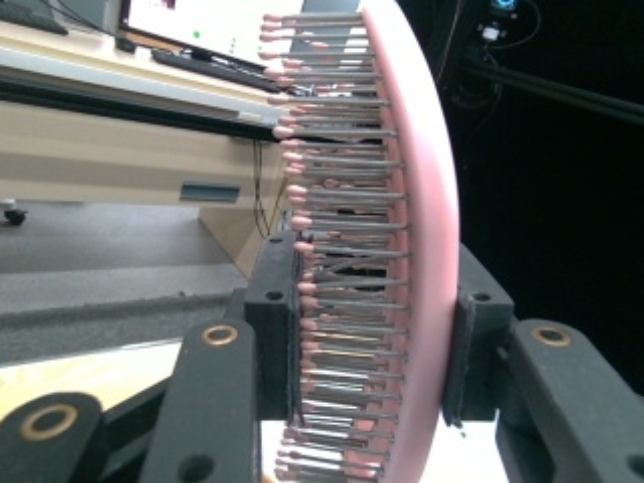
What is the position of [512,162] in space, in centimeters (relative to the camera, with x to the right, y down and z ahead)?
(58.1, -24.3, 134.1)

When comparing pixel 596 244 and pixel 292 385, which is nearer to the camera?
pixel 292 385

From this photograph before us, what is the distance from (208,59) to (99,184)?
0.624 meters

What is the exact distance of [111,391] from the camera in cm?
38.2

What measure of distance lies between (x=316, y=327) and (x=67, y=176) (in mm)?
1354

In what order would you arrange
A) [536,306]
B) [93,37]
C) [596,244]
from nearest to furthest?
[596,244]
[536,306]
[93,37]

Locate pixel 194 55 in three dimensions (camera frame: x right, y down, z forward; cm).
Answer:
(-45.7, -66.6, 154.1)

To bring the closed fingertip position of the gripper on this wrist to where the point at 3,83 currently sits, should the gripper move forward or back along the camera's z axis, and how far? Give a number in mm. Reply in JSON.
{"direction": "forward", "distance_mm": 673}

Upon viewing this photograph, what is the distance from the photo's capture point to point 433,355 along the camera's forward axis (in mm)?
85

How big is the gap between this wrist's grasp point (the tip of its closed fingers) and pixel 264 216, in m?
1.594

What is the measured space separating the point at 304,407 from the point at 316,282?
0.028m

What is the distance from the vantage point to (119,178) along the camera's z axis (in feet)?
4.293

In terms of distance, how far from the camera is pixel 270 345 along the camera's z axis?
0.273 ft

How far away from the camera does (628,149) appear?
1.020m

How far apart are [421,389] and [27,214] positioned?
2.007m

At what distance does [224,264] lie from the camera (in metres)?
1.839

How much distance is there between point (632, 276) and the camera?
1034 millimetres

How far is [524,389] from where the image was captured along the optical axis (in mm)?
70

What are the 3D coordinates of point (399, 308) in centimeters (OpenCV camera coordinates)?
(1.6, 1.4, 8.9)

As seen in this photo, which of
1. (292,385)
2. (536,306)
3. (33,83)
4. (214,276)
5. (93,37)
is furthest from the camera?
(214,276)

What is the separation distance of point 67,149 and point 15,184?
16.5 cm

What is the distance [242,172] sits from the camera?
5.012 feet

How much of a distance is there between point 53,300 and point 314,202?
4.928 feet

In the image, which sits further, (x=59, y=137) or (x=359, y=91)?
(x=59, y=137)

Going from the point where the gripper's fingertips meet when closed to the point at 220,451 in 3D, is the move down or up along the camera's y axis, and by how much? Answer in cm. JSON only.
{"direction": "down", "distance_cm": 1.8}

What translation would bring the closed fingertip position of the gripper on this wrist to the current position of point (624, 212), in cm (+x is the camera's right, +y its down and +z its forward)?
(71.2, -7.6, 93.2)

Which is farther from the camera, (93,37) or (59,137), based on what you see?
(93,37)
